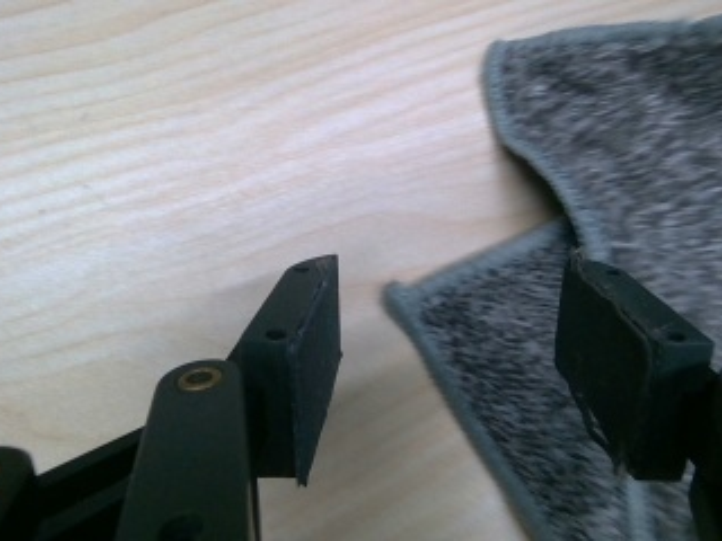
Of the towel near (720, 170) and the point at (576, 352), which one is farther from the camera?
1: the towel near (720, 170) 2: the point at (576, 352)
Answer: 1
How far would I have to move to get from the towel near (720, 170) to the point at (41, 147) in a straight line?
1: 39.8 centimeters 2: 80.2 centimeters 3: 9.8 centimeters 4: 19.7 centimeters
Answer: 4
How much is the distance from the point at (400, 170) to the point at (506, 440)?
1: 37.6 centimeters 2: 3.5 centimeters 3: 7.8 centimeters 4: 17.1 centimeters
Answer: 3
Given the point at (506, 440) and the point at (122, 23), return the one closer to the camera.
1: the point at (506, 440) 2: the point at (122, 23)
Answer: 1
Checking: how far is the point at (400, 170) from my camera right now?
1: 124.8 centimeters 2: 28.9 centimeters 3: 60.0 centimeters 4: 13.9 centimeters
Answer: 4
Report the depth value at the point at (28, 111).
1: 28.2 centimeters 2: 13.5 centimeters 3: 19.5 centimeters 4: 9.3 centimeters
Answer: 2
